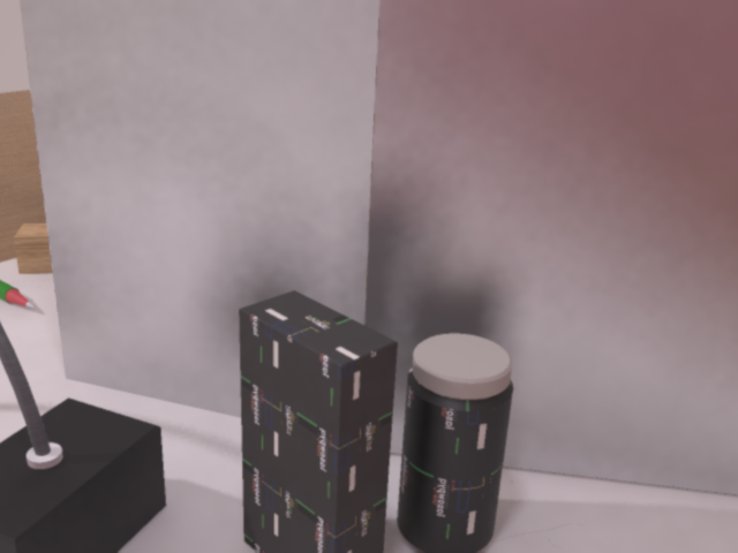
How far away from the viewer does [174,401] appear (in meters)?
0.697

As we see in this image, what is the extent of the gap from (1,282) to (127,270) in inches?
11.44

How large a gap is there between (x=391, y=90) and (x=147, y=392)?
0.358 metres

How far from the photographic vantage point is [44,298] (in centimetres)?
87.8

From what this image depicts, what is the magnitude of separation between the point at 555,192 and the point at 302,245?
0.192m

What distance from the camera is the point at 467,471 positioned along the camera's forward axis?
50.1 cm

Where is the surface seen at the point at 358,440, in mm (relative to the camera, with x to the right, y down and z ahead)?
(-6, 93, 445)

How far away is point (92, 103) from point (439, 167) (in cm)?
27.7

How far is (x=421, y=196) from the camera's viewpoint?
1.811 ft

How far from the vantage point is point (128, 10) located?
22.57 inches

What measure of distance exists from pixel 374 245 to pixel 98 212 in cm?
23.9

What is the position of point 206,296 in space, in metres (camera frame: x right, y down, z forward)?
(-0.132, 0.016, 0.645)

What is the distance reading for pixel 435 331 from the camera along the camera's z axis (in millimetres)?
591

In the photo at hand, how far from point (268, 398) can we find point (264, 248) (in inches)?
6.65

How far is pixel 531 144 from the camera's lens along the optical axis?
527 millimetres

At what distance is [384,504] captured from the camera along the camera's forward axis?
1.590ft

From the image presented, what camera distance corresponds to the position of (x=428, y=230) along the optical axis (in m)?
0.561

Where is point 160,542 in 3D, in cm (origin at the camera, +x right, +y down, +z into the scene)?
(-14.2, 18.1, 53.9)
